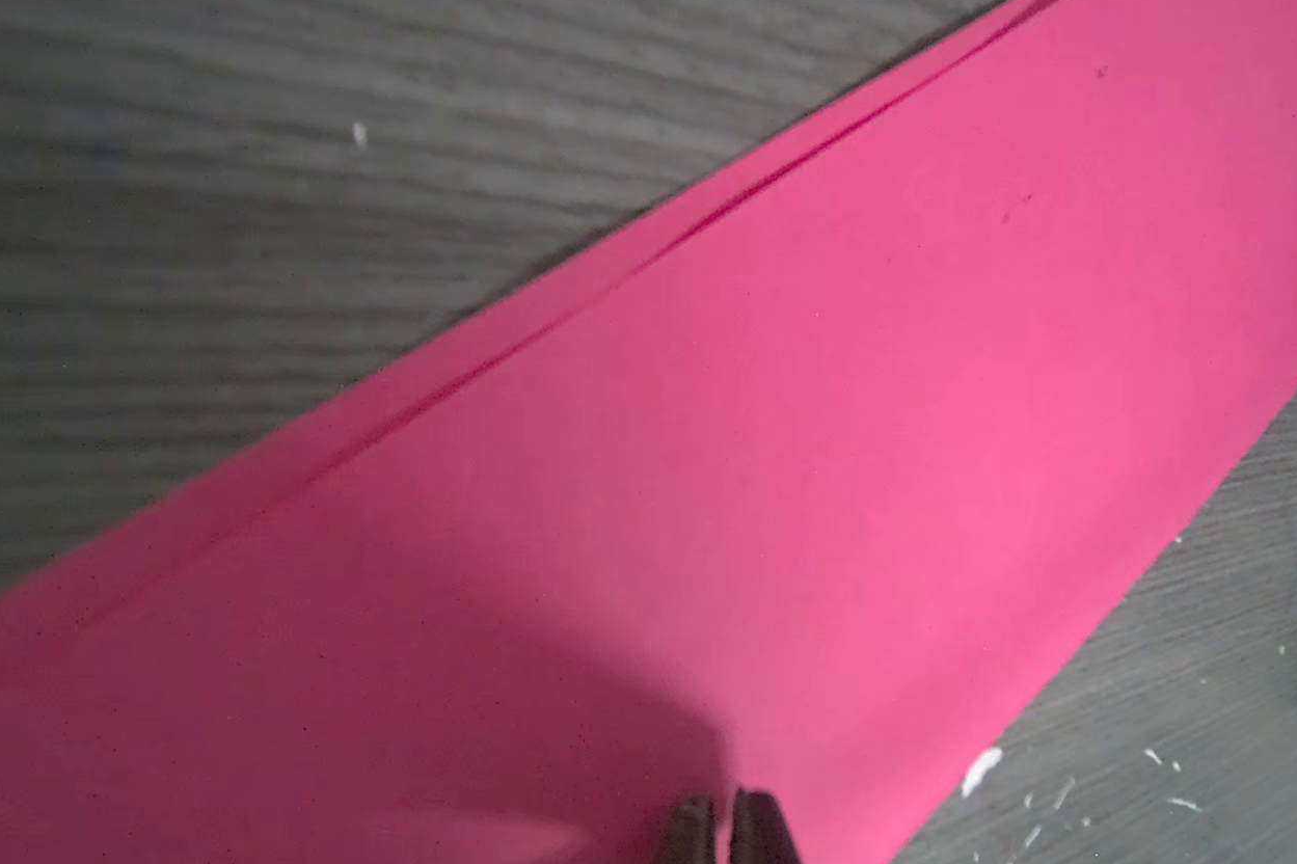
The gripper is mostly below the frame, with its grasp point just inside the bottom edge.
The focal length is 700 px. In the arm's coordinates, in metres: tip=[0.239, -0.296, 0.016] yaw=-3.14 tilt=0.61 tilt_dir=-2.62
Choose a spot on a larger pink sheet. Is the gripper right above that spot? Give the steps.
Larger pink sheet: at (239, 814)
Spot straight below the gripper: (707, 836)
Offset right in the image ≈ -0.051 m
Offset up in the image ≈ 0.023 m
Image right, in the arm's axes = (cos(yaw), sin(yaw)) = (cos(-3.14), sin(-3.14)) = (-1.000, -0.002)
Image up, in the arm's axes = (-sin(yaw), cos(yaw)) = (0.002, -1.000)
Move = offset right × image right + offset up × image up = -0.051 × (-1.000, -0.002) + 0.023 × (0.002, -1.000) = (0.051, -0.023) m
Target = tip + move = (0.239, -0.296) + (0.051, -0.023) = (0.290, -0.319) m
Length of the move = √(0.051² + (-0.023)²) = 0.056 m
Lined up (within 0.02 m)? 0.056 ≥ 0.02, so no
